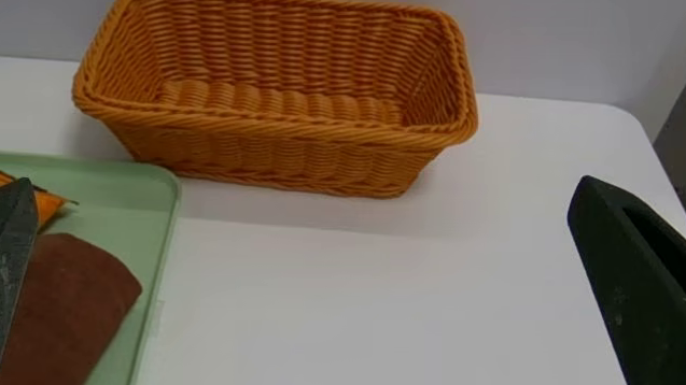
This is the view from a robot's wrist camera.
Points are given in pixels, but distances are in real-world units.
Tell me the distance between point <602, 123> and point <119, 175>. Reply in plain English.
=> About 44.3 cm.
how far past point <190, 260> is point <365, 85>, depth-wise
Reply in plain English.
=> My estimate is 16.0 cm.
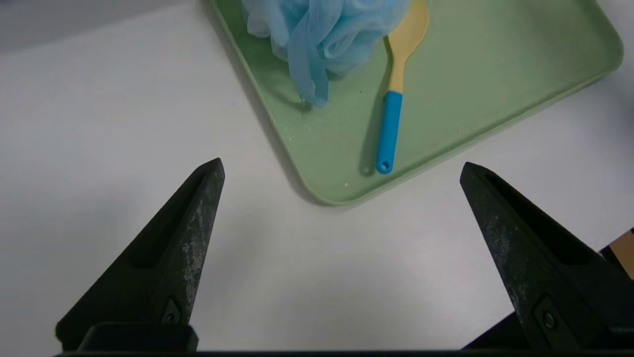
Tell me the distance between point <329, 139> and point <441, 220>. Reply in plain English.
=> About 11.8 cm.
